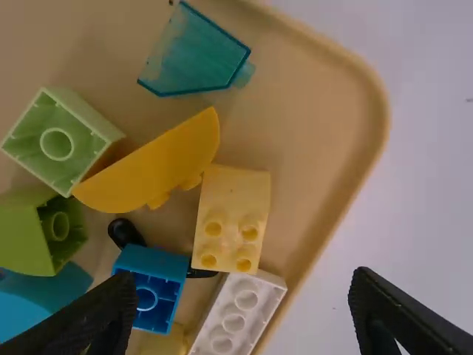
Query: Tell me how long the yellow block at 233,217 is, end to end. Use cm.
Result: Roughly 5.0 cm at its longest.
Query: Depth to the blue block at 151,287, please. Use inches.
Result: The blue block at 151,287 sits about 5.1 in away.
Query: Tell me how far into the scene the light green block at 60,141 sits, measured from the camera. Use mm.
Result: 118 mm from the camera.
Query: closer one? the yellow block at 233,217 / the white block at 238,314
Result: The closer one is the yellow block.
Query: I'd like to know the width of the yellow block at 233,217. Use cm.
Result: Looks like 3.2 cm.
